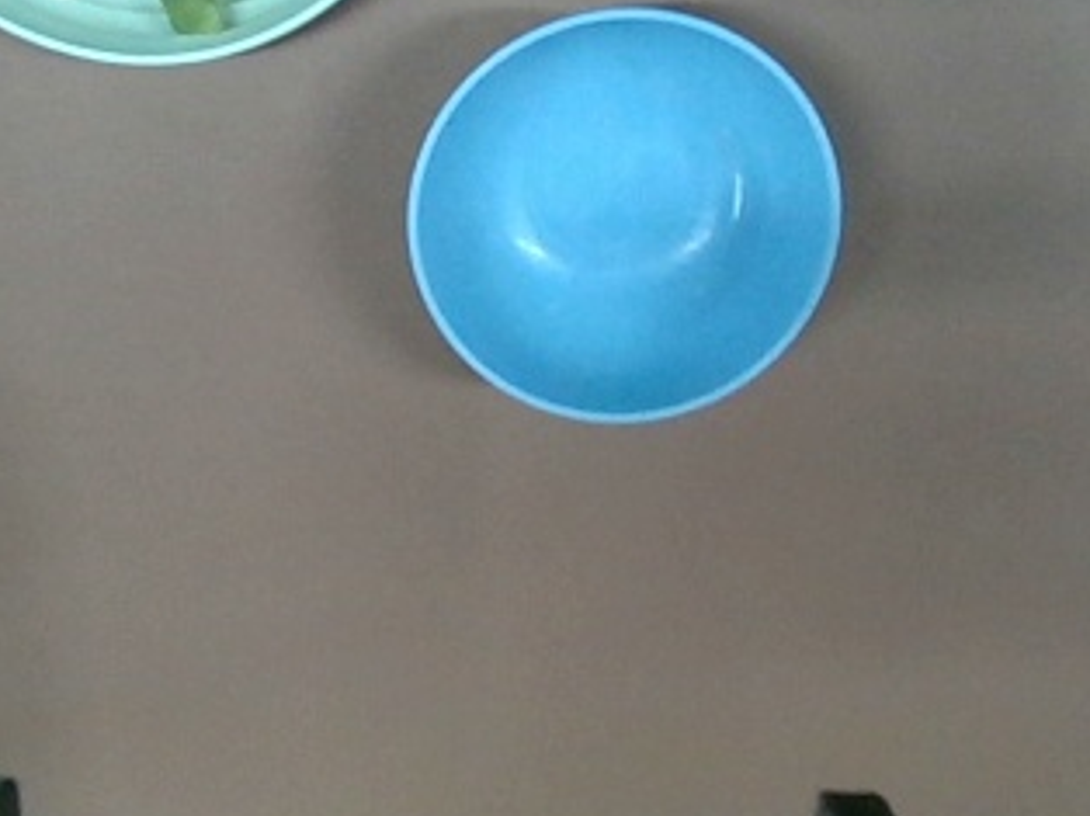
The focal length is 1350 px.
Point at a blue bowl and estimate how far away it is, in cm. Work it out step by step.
Pixel: (626, 182)
Edges: (411, 215), (838, 215)
Apparent size = 838 − 411 = 427 px
Real size ≈ 13.5 cm
Distance = focal length × real size ÷ apparent size = 1350 × 13.5 ÷ 427 = 42.7 cm
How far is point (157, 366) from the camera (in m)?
0.50
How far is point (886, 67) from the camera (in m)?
0.46
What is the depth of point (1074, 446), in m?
0.51
